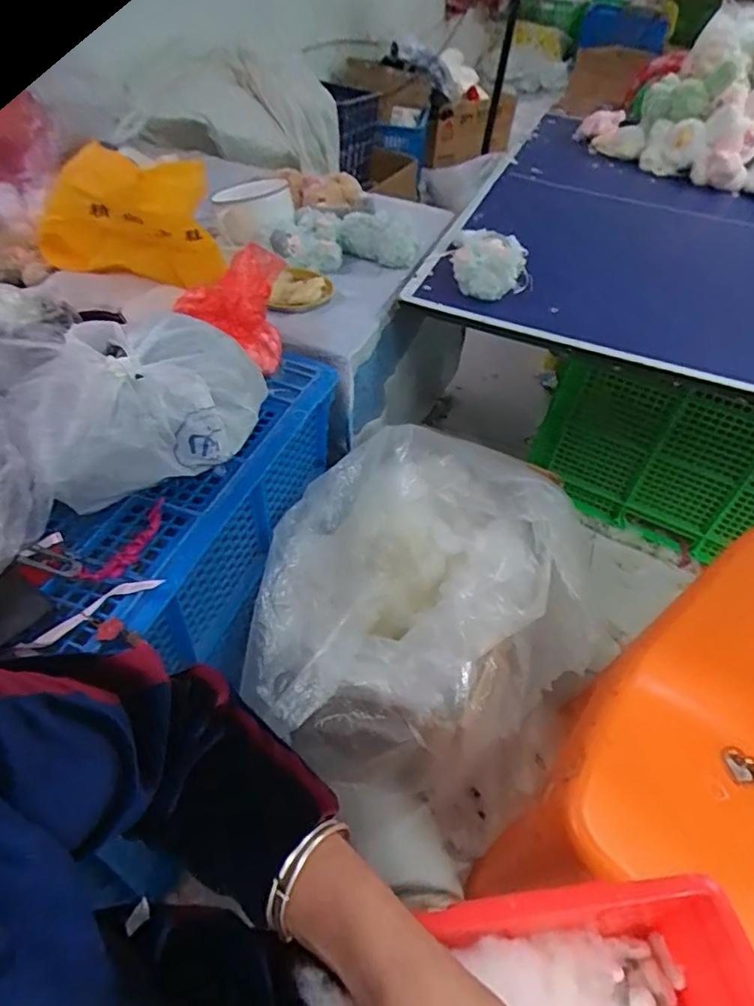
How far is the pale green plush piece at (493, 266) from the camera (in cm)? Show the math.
Endpoints: (449, 261), (527, 261)
Actual size ≈ 12.7 cm
Size in pixels = 527 - 449 = 78 px
Focal length ≈ 570 px
Depth = focal length * actual size / size in pixels = 570 * 12.7 / 78 = 92.8 cm
